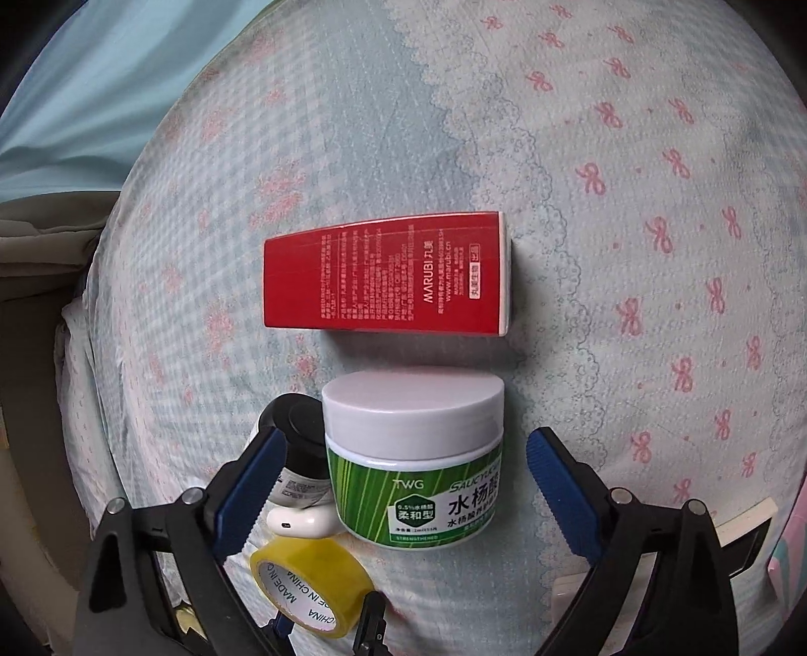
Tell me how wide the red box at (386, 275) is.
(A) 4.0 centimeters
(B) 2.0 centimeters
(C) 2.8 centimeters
(A)
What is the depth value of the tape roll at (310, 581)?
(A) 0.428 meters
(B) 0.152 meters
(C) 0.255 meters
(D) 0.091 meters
(B)
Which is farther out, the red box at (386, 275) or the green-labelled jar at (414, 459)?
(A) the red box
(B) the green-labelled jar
(A)
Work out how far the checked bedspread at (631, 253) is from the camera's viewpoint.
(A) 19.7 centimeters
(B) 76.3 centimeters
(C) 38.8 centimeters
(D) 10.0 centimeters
(D)
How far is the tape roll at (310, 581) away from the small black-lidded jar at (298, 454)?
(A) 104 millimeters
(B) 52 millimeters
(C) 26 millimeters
(A)
